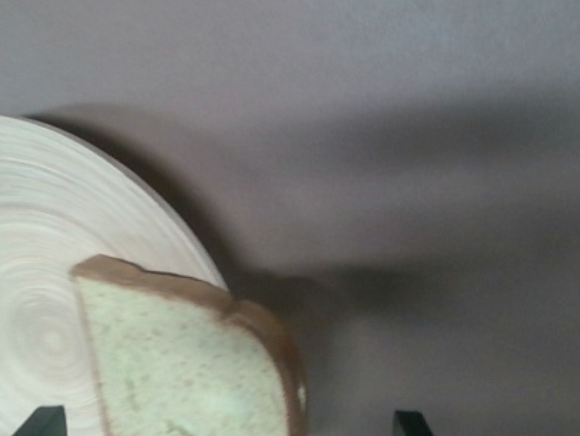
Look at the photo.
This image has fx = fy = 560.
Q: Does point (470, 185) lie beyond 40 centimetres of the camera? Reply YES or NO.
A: NO.
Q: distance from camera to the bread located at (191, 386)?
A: The distance between the lens and the bread located at (191, 386) is 29.2 centimetres.
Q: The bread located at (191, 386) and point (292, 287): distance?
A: Measured point to point, the bread located at (191, 386) and point (292, 287) are 7.8 centimetres apart.
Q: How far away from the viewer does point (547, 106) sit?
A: Point (547, 106) is at a depth of 25.8 centimetres.
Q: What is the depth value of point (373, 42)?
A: The camera sees point (373, 42) at a depth of 27.0 centimetres.
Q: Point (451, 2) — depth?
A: From where the picture was taken, point (451, 2) is about 25.7 centimetres away.
